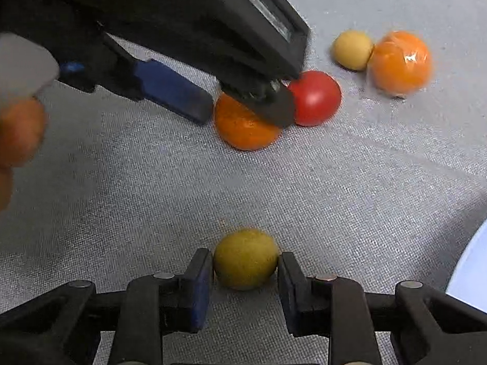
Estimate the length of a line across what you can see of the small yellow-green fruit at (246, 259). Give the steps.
Real size ≈ 2.3 cm
Opposite edges: (246, 228), (246, 289)
Apparent size = 289 − 228 = 61 px
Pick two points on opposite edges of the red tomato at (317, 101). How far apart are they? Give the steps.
Real size ≈ 3.0 cm
Opposite edges: (311, 70), (321, 123)
Apparent size = √((321 − 311)² + (123 − 70)²) = 54 px
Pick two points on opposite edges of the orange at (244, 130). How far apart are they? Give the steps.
Real size ≈ 3.3 cm
Opposite edges: (214, 110), (268, 145)
Apparent size = √((268 − 214)² + (145 − 110)²) = 64 px
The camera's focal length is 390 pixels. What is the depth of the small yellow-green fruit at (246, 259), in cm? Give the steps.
Distance from the camera = focal length × real size / apparent size = 390 × 2.3 / 61 = 14.7 cm
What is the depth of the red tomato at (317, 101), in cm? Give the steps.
Distance from the camera = focal length × real size / apparent size = 390 × 3.0 / 54 = 21.7 cm
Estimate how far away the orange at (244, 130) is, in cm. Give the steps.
Distance from the camera = focal length × real size / apparent size = 390 × 3.3 / 64 = 20.1 cm
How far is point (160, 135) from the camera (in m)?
0.22
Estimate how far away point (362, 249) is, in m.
0.18
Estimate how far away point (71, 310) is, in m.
0.08
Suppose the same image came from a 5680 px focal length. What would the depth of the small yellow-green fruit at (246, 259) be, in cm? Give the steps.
Distance from the camera = focal length × real size / apparent size = 5680 × 2.3 / 61 = 214.2 cm
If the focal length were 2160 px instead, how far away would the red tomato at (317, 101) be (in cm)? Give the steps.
Distance from the camera = focal length × real size / apparent size = 2160 × 3.0 / 54 = 120.0 cm
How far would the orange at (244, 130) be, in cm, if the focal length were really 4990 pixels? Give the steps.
Distance from the camera = focal length × real size / apparent size = 4990 × 3.3 / 64 = 257.3 cm
